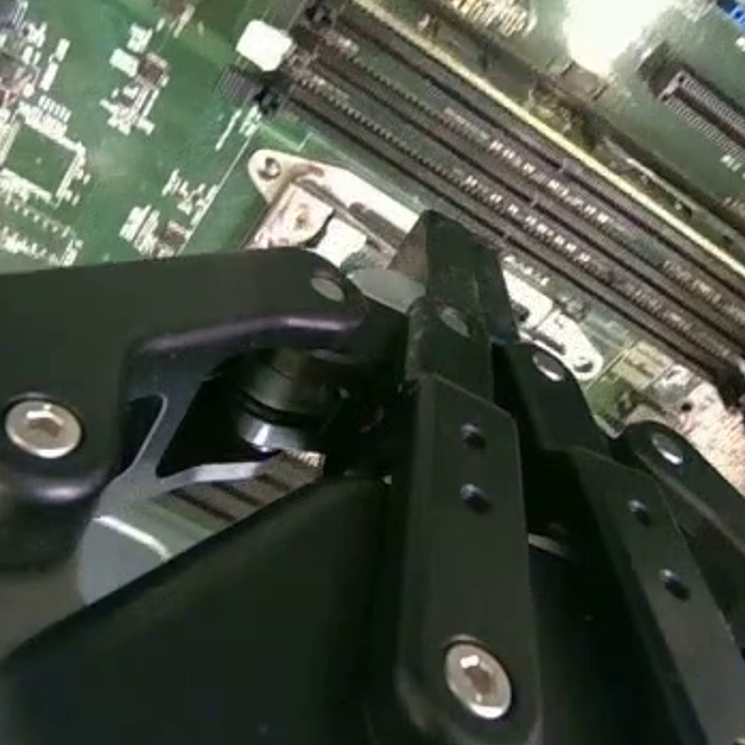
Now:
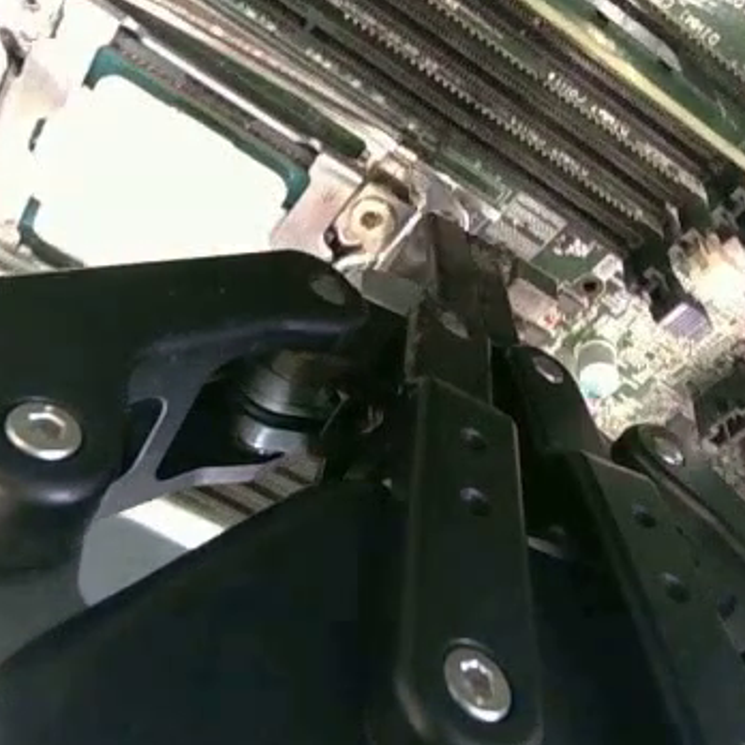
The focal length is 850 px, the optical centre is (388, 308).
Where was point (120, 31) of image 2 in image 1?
[366, 243]
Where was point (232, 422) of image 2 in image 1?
on the gripper
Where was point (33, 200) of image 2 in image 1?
hidden
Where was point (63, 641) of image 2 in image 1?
on the gripper
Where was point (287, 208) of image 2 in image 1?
hidden
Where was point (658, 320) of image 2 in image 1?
out of view
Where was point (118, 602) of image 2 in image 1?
on the gripper
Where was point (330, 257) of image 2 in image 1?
hidden
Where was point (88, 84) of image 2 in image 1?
hidden
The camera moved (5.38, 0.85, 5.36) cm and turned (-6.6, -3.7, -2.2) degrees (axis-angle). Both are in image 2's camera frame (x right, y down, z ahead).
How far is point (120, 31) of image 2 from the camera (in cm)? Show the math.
Same point in image 1: (366, 243)
Lens distortion: small
Corrected for the turn = (366, 243) rotated by (6.6, 3.7, 2.2) degrees = (426, 143)
Shift in x = 426 − 120 = 306 px
Pixels from centre = 426 − 388 = 38 px
Depth = (focal length × move right − pixels from centre × move ahead) / shift = (850 × 5.38 − 38 × 5.36) / 306 = (4573 − 203.68) / 306 = 4369.32 / 306 = 14.3 cm
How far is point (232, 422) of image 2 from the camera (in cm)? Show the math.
Same point in image 1: it moves with the camera, so can't triangulate
Depth by eye ≈ 10.8 cm
